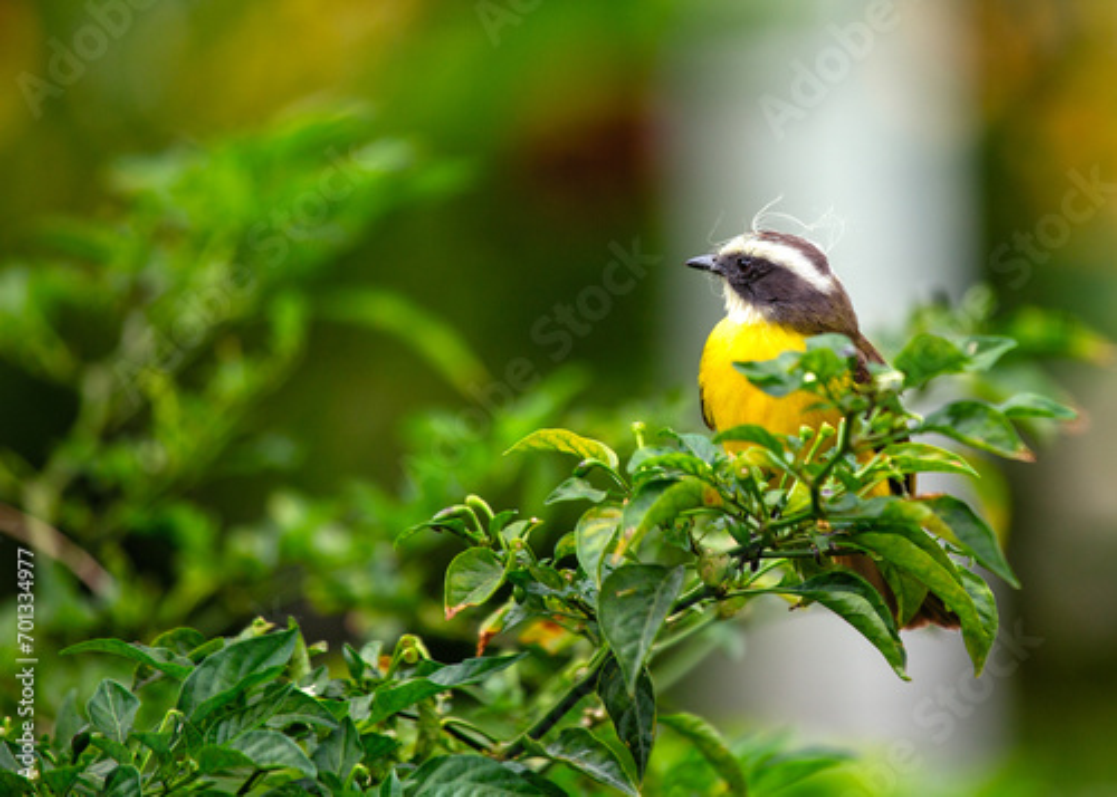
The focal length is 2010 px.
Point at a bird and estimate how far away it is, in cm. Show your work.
Location: (767, 329)
Edge pixels: (740, 235), (905, 628)
Apparent size = √((905 - 740)² + (628 - 235)²) = 426 px
Physical size ≈ 14.2 cm
Distance = focal length × physical size / apparent size = 2010 × 14.2 / 426 = 67.0 cm
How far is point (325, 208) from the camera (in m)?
0.782
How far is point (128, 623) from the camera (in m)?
0.738
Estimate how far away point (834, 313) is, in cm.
66.0
